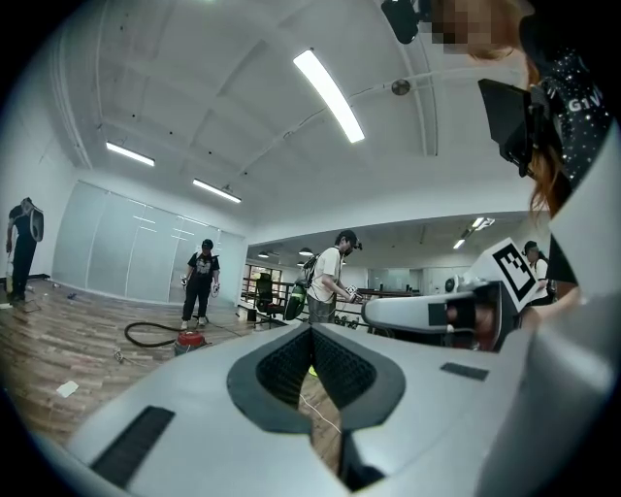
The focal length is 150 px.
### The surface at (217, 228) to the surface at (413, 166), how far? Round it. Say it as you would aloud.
Five hundred forty-five centimetres.

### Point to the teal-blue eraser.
Not found.

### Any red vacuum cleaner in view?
Yes.

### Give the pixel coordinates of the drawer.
No drawer in this image.

